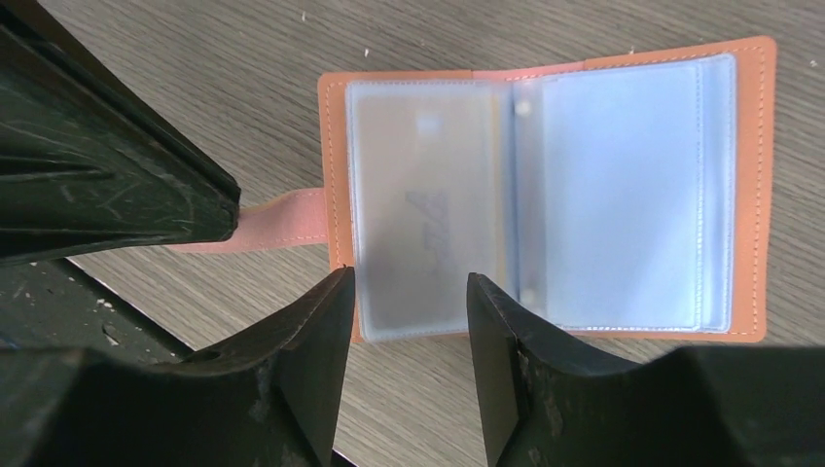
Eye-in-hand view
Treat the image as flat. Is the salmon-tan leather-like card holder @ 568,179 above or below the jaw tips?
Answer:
above
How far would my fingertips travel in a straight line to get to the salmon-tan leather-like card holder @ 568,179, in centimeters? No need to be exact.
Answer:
about 7 cm
